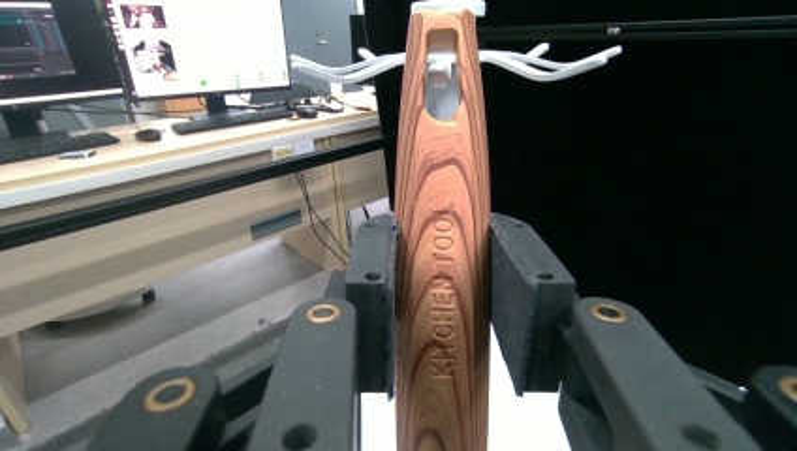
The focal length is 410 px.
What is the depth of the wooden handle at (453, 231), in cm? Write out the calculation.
Physical size ≈ 2.1 cm
Edge pixels: (401, 231), (487, 231)
Size in the image = 487 - 401 = 86 px
Distance from the camera = focal length × physical size / size in the image = 410 × 2.1 / 86 = 10.0 cm
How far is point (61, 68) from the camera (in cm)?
133.0
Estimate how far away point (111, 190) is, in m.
1.153
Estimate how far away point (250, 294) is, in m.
1.826
